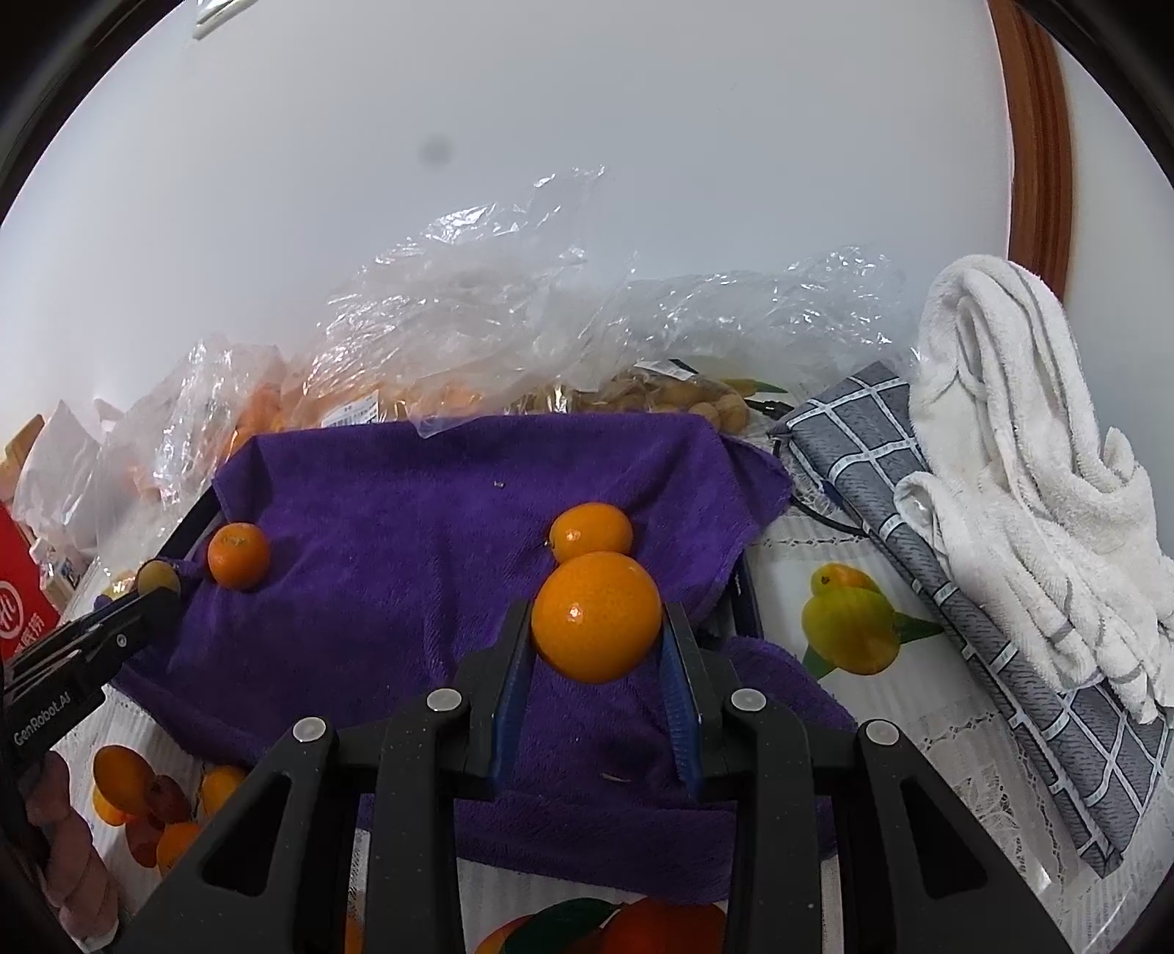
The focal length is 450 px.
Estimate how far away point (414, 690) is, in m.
0.158
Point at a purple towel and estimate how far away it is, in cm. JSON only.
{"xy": [405, 541], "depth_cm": 22.4}
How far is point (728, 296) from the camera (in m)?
0.221
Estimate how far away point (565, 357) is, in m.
0.258
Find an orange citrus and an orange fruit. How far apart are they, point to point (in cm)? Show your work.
Orange citrus: at (238, 551), depth ≈ 18.8 cm
Orange fruit: at (596, 610), depth ≈ 10.0 cm
Difference in the image plane ≈ 19.4 cm
Depth difference = 18.8 - 10.0 = 8.8 cm
Total distance = √(difference in the image plane² + depth difference²) = √(19.4² + 8.8²) = 21.3 cm
